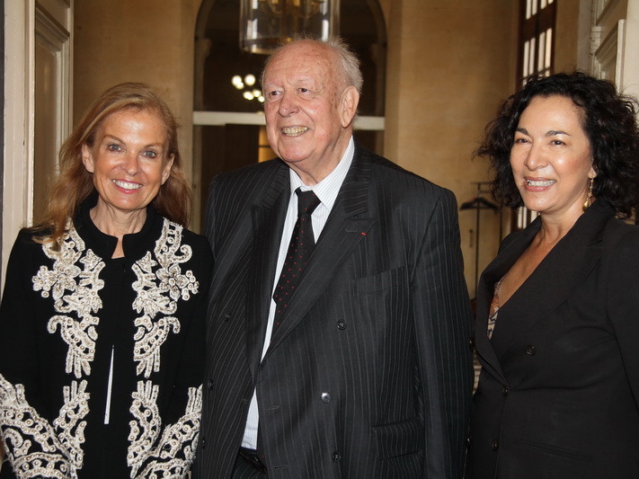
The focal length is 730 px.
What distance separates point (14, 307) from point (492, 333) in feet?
4.96

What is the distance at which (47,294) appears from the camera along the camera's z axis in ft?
7.50

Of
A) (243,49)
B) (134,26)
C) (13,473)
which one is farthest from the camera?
(134,26)

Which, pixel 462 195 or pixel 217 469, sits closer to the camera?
pixel 217 469

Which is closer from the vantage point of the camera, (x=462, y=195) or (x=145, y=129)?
(x=145, y=129)

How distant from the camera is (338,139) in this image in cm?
259

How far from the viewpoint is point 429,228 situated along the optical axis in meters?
2.37

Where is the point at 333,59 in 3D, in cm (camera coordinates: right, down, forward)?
(5, -63, 257)

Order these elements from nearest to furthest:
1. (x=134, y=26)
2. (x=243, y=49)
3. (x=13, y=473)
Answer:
(x=13, y=473), (x=243, y=49), (x=134, y=26)

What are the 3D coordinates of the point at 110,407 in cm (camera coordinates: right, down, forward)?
(-65, 53, 229)

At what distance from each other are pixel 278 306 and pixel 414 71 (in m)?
9.36

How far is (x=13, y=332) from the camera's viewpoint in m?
2.24

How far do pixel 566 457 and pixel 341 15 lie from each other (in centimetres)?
1103

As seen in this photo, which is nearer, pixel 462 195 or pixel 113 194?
pixel 113 194

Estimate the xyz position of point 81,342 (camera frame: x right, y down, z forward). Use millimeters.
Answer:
(-742, 322, 2276)

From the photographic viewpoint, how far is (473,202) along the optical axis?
10.8 metres

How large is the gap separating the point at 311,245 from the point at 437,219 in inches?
16.6

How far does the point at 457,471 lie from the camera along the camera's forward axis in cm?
238

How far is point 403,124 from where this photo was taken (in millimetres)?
11137

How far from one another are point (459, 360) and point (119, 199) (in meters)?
1.24

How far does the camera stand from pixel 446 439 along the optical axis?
92.7 inches

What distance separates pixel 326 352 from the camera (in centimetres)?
229

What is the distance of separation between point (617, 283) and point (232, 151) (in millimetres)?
10264
